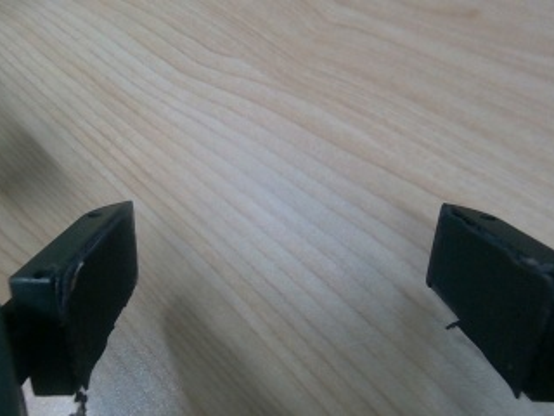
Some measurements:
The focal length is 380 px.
What is the distance between the camera and the point at x=244, y=28?
18.1 cm
What is the distance between the camera and the point at x=288, y=274?
11.6 cm
What is the distance between the camera and the point at x=288, y=141?
14.3 cm
What is the distance between the camera and the point at x=222, y=193?
13.1 cm
What is the distance between the camera and the point at x=381, y=151?
14.0 cm
What is the distance between the camera and the point at x=64, y=331?
5.9 cm
What depth does the camera see the point at x=385, y=63 at?
16.5 cm
